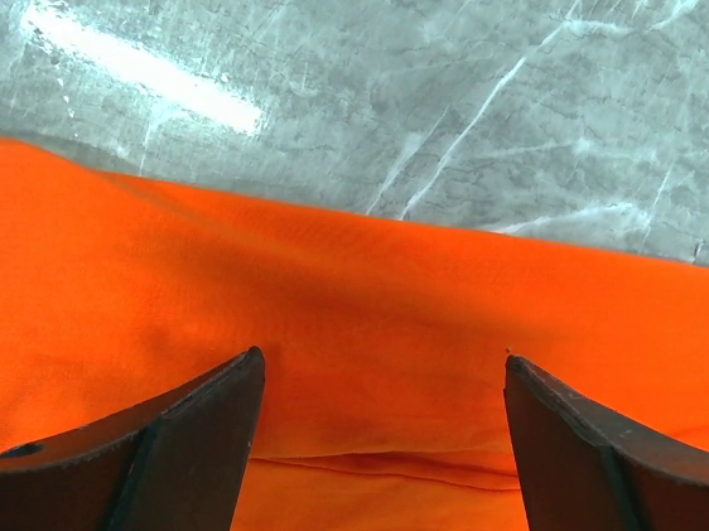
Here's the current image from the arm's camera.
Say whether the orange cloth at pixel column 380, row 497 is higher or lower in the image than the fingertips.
Lower.

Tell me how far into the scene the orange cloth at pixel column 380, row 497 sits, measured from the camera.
19.6 cm.

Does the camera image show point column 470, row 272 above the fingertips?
Yes.

